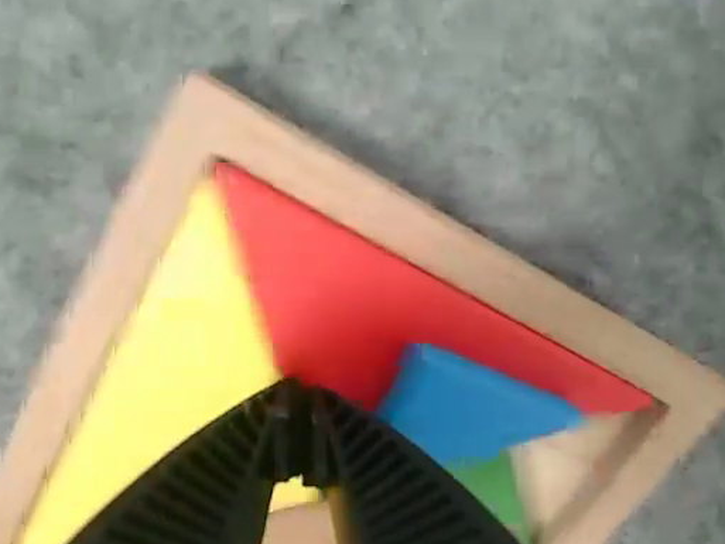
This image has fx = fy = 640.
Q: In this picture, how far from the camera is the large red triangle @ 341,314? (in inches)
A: 4.6in
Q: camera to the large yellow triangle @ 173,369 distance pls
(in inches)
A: 4.9in
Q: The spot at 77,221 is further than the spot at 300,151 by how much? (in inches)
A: 0.8in
